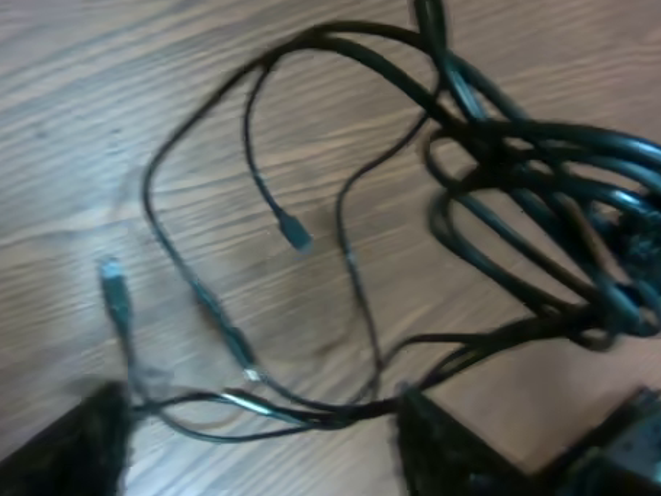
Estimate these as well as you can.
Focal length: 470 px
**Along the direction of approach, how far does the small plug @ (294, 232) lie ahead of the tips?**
252 millimetres.

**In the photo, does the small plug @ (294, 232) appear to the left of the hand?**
No.

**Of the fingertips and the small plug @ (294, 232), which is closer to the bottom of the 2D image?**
The fingertips.

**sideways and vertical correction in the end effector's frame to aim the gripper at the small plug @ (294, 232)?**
Right by 19 millimetres, then down by 79 millimetres.

